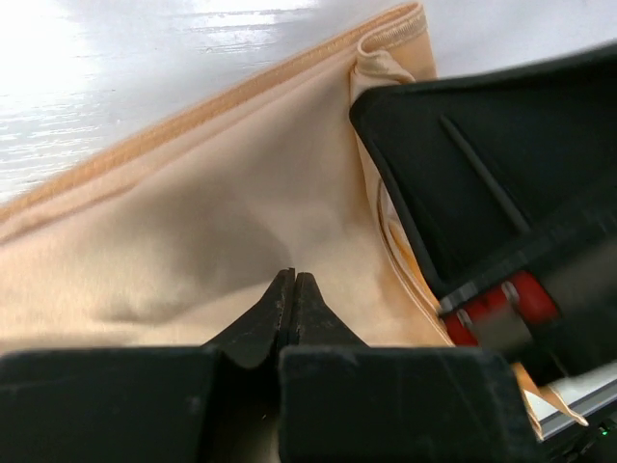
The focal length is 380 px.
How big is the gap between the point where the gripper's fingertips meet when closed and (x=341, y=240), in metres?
0.026

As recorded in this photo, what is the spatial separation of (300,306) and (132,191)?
0.065 metres

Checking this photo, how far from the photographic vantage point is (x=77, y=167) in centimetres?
11.3

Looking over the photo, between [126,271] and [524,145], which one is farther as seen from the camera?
[126,271]

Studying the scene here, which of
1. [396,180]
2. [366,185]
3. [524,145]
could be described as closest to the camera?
[524,145]

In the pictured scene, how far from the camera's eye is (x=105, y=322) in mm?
131

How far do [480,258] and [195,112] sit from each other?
0.310 ft

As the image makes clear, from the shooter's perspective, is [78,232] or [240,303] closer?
[78,232]

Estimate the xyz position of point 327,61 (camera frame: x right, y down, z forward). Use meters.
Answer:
(0.005, -0.060, 0.128)

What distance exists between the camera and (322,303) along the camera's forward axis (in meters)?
0.106

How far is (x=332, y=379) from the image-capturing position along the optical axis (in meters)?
0.032

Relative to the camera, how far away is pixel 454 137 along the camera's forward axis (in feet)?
0.335

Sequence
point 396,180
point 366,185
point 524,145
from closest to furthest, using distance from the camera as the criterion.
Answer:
point 524,145, point 396,180, point 366,185

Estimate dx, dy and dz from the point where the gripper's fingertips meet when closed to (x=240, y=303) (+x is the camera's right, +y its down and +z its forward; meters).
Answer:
(-0.023, 0.010, 0.002)

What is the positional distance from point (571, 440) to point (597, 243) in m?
0.489

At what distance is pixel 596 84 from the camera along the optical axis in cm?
8.2

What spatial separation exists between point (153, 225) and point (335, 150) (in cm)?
6.9

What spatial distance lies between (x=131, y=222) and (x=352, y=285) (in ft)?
0.307

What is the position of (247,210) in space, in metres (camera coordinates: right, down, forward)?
(-0.023, -0.009, 0.136)

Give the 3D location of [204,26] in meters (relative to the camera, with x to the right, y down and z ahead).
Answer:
(-0.032, -0.063, 0.111)

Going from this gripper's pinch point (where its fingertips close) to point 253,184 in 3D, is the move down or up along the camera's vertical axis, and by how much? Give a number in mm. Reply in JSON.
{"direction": "up", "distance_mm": 35}

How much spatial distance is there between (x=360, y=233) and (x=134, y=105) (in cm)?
9.6

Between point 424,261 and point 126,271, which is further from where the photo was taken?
point 126,271

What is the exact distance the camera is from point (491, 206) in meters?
0.092

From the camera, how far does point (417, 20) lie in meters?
0.135

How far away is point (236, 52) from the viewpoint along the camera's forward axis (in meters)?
0.118

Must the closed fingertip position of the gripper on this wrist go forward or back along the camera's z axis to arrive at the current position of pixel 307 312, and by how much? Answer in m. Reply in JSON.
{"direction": "back", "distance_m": 0.051}
